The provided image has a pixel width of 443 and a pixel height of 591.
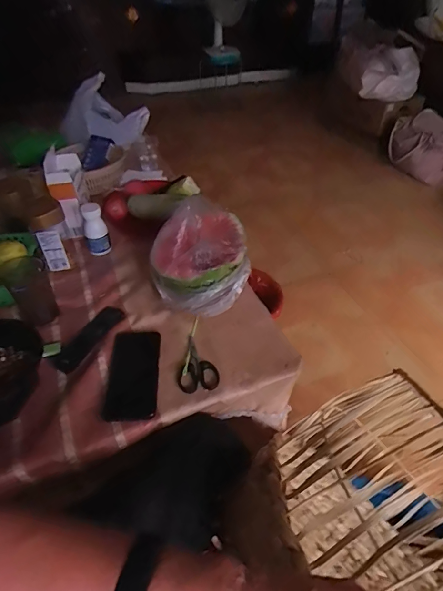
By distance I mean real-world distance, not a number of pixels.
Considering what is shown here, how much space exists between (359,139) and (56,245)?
1747mm

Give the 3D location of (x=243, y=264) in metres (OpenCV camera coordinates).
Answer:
(0.037, -0.053, 0.647)

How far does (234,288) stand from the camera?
2.165 ft

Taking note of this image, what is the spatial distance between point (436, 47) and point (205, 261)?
73.23 inches

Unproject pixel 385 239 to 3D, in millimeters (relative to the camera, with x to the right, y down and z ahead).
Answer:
(696, -237, 1602)

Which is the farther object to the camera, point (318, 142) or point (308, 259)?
point (318, 142)

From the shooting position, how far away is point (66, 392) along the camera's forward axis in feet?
1.862

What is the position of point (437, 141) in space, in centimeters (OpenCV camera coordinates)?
(108.8, -77.4, 189.7)

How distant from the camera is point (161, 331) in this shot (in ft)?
2.202

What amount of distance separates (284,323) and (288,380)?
2.303 feet

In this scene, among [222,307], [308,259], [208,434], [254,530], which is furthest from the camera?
[308,259]

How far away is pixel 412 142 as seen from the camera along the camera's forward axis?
75.71 inches

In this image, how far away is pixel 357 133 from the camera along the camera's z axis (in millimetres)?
1963

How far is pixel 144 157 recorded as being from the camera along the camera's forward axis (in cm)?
110.6

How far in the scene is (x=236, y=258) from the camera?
24.90 inches

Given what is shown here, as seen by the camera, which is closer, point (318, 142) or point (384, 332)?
point (384, 332)

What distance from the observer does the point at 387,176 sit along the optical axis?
1.909m

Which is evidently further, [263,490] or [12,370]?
[12,370]

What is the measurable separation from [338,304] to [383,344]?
0.203 m

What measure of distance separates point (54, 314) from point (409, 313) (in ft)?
3.811

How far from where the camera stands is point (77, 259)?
80.5 centimetres

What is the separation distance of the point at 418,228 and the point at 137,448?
61.05 inches

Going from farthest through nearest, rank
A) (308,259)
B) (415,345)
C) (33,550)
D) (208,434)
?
(308,259) → (415,345) → (208,434) → (33,550)
